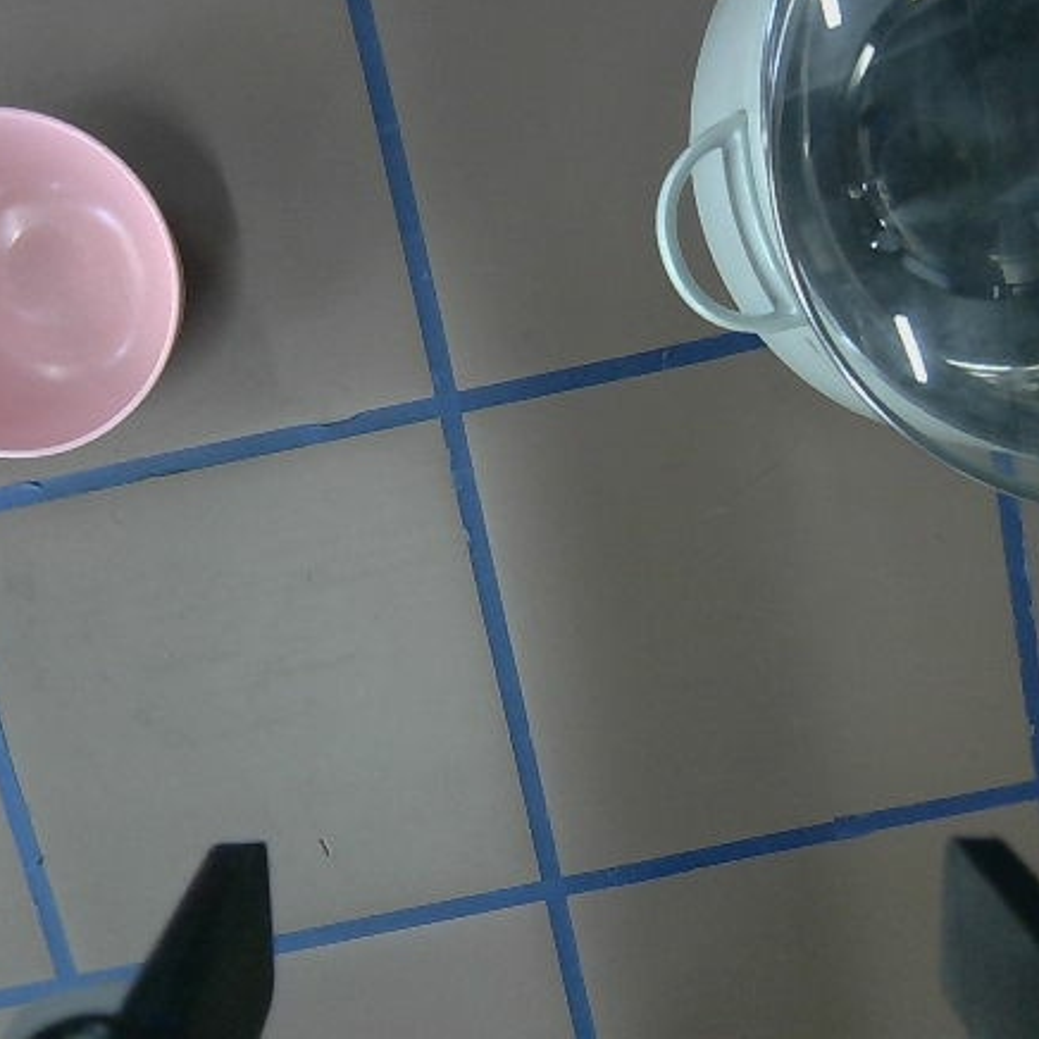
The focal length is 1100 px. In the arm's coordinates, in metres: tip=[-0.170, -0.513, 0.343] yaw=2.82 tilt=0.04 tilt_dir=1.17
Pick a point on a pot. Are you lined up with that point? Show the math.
Pot: at (723, 229)
Where the gripper would land: (544, 489)
Offset right in the picture ≈ 0.065 m
Offset up in the picture ≈ 0.110 m
Picture right, in the arm's axes = (cos(yaw), sin(yaw)) = (cos(2.82), sin(2.82)) = (-0.949, 0.316)
Picture up, in the arm's axes = (-sin(yaw), cos(yaw)) = (-0.316, -0.949)
Move = offset right * picture right + offset up * picture up = 0.065 * (-0.949, 0.316) + 0.110 * (-0.316, -0.949) = (-0.096, -0.084) m
Target = tip + move = (-0.170, -0.513) + (-0.096, -0.084) = (-0.266, -0.597) m
Distance to move = sqrt((-0.096)^2 + (-0.084)^2) = 0.128 m
Lined up (within 0.02 m)? 0.128 >= 0.02, so no
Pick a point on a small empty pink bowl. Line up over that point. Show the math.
Small empty pink bowl: at (10, 280)
Where the gripper would land: (544, 489)
Offset right in the picture ≈ -0.230 m
Offset up in the picture ≈ 0.095 m
Picture right, in the arm's axes = (cos(yaw), sin(yaw)) = (cos(2.82), sin(2.82)) = (-0.949, 0.316)
Picture up, in the arm's axes = (-sin(yaw), cos(yaw)) = (-0.316, -0.949)
Move = offset right * picture right + offset up * picture up = -0.230 * (-0.949, 0.316) + 0.095 * (-0.316, -0.949) = (0.188, -0.163) m
Target = tip + move = (-0.170, -0.513) + (0.188, -0.163) = (0.018, -0.676) m
Distance to move = sqrt(0.188^2 + (-0.163)^2) = 0.249 m
Lined up before moving (within 0.02 m)? 0.249 >= 0.02, so no
